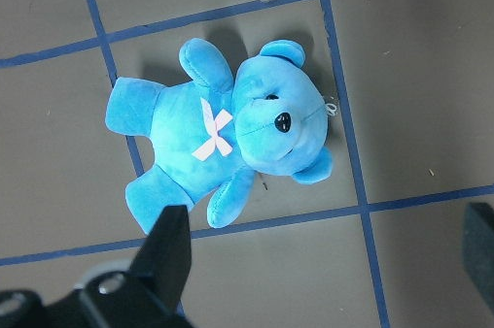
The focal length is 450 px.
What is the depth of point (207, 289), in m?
0.51
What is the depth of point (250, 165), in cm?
40.9
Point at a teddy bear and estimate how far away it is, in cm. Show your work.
Position in the image: (226, 134)
Opposite edges: (180, 49), (249, 194)
Size in the image = sqrt((249 - 180)^2 + (194 - 49)^2) = 161 px
Real size: about 15.4 cm
Distance from the camera = focal length * real size / size in the image = 450 * 15.4 / 161 = 43.0 cm
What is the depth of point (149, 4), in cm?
46.6
